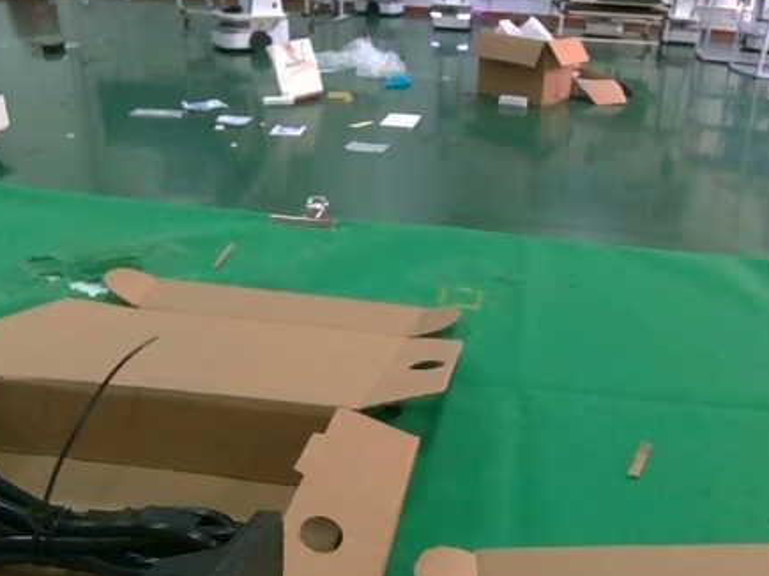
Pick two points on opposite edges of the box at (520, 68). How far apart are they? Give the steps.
Real size ≈ 56.3 cm
Edges: (479, 65), (572, 74)
Size in the image = sqrt((572 - 479)^2 + (74 - 65)^2) = 93 px
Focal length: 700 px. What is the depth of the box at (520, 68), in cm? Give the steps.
Depth = focal length * real size / size in the image = 700 * 56.3 / 93 = 423.8 cm
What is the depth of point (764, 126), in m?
3.904
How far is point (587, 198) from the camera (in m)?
2.910
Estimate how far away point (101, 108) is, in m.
3.498
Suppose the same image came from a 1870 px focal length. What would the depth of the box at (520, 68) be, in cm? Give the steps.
Depth = focal length * real size / size in the image = 1870 * 56.3 / 93 = 1132.1 cm
